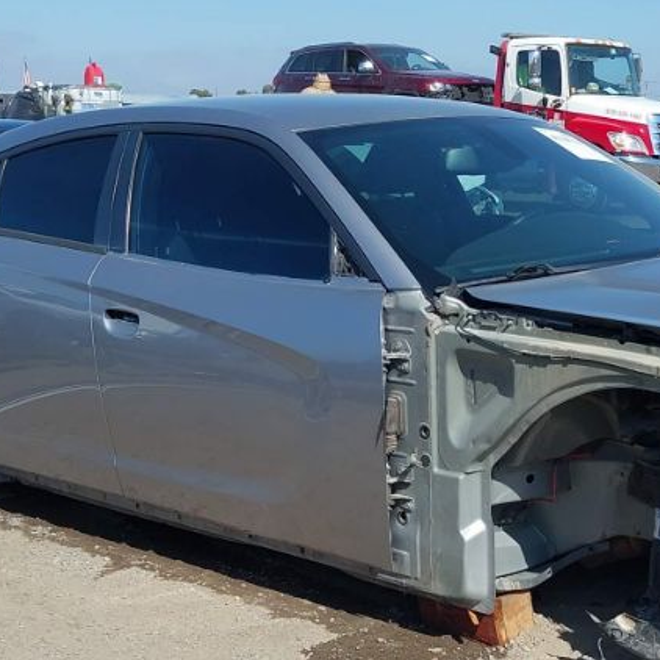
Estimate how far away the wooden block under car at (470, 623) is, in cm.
447.7
